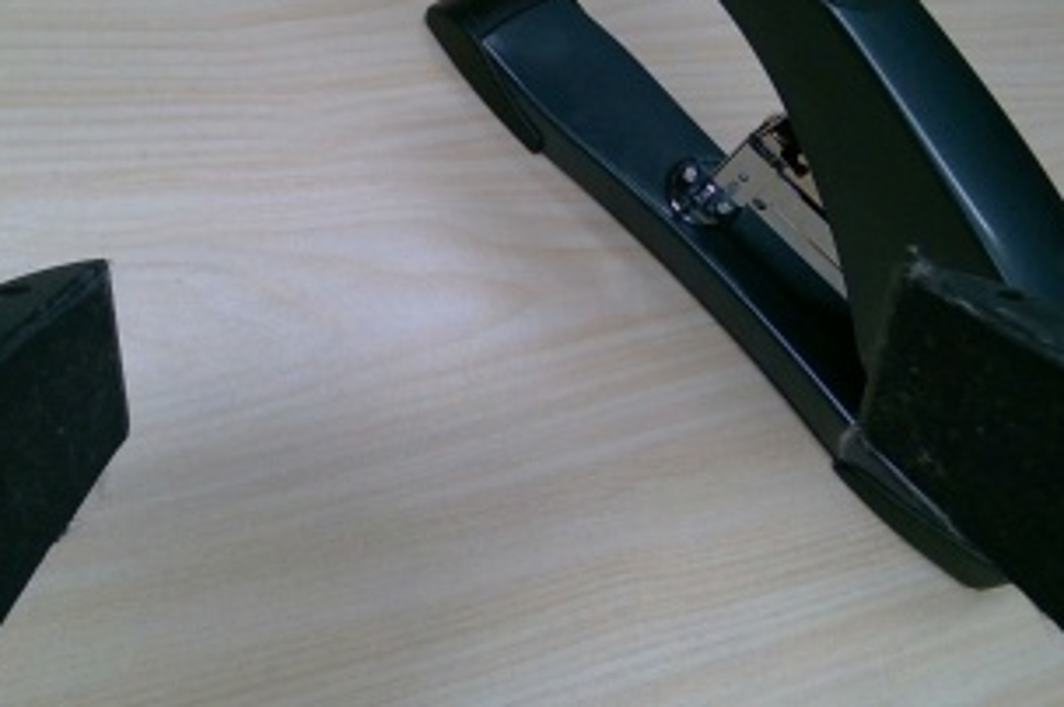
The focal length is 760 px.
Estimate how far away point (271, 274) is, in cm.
20.2
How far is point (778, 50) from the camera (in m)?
0.18
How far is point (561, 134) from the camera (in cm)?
23.4
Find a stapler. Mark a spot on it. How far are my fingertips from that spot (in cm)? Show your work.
Where the fingertips would meet: pixel (509, 331), depth ≈ 11.2 cm
Stapler: pixel (869, 239), depth ≈ 18.0 cm
Ahead = object depth − fingertip depth = 18.0 − 11.2 = 6.8 cm
Right of the fingertips ≈ 9.3 cm
Down from the fingertips ≈ -1.8 cm
Distance = √(ahead² + right² + down²) = √(6.8² + 9.3² + (-1.8)²) = 11.7 cm
